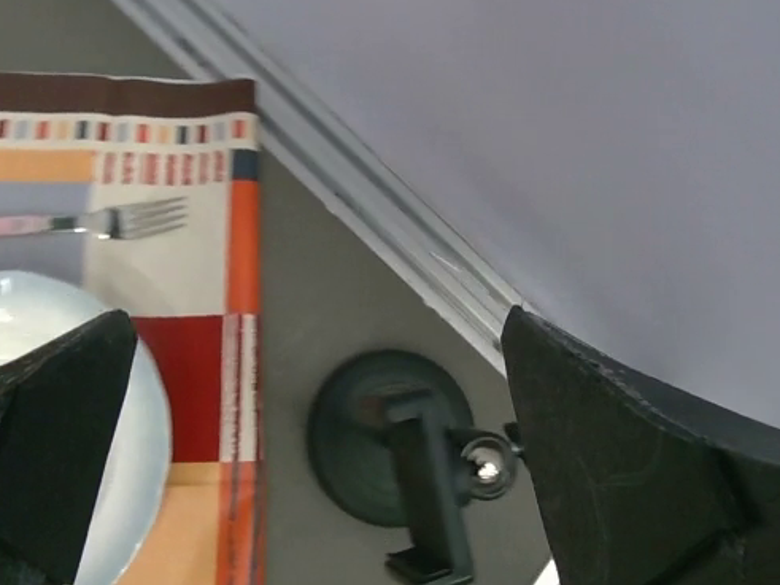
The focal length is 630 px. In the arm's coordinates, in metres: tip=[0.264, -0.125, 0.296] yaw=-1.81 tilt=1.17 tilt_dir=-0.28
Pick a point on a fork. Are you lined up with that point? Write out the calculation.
Fork: pixel (16, 226)
Where the gripper would land, going straight down: (276, 386)
Offset right in the image ≈ -0.176 m
Offset up in the image ≈ 0.101 m
Image right, in the arm's axes = (cos(yaw), sin(yaw)) = (cos(-1.81), sin(-1.81)) = (-0.237, -0.972)
Image up, in the arm's axes = (-sin(yaw), cos(yaw)) = (0.972, -0.237)
Move = offset right · image right + offset up · image up = -0.176 · (-0.237, -0.972) + 0.101 · (0.972, -0.237) = (0.140, 0.147) m
New position = tip + move = (0.264, -0.125) + (0.140, 0.147) = (0.404, 0.022) m
Length of the move = √(0.140² + 0.147²) = 0.203 m
Lined up (within 0.02 m)? 0.203 ≥ 0.02, so no
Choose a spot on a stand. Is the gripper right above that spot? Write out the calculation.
Stand: pixel (366, 463)
Where the gripper would land, going straight down: (276, 386)
Offset right in the image ≈ 0.059 m
Offset up in the image ≈ -0.047 m
Image right, in the arm's axes = (cos(yaw), sin(yaw)) = (cos(-1.81), sin(-1.81)) = (-0.237, -0.972)
Image up, in the arm's axes = (-sin(yaw), cos(yaw)) = (0.972, -0.237)
Move = offset right · image right + offset up · image up = 0.059 · (-0.237, -0.972) + (-0.047) · (0.972, -0.237) = (-0.060, -0.046) m
New position = tip + move = (0.264, -0.125) + (-0.060, -0.046) = (0.204, -0.171) m
Length of the move = √((-0.060)² + (-0.046)²) = 0.076 m
Lined up (within 0.02 m)? 0.076 ≥ 0.02, so no
